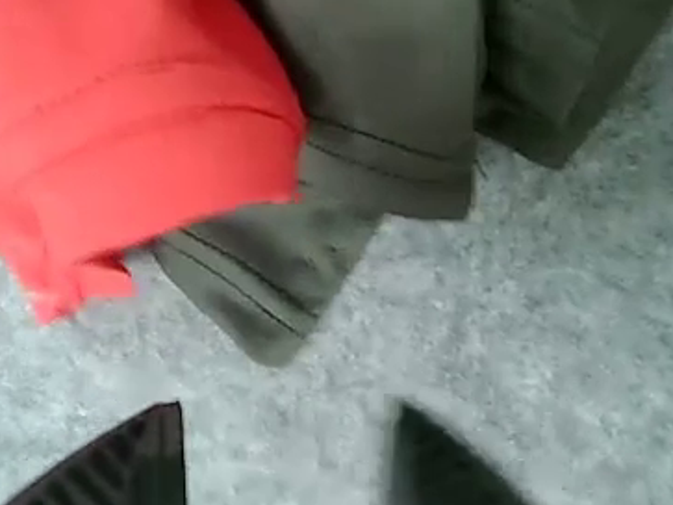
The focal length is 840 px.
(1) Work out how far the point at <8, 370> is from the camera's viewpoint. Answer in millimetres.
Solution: Roughly 233 mm
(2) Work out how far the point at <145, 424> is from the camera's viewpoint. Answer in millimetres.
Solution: Roughly 123 mm
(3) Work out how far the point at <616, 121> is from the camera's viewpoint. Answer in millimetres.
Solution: Roughly 199 mm
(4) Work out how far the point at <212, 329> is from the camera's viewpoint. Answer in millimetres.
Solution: Roughly 221 mm
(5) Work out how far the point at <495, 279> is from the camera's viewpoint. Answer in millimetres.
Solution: Roughly 208 mm
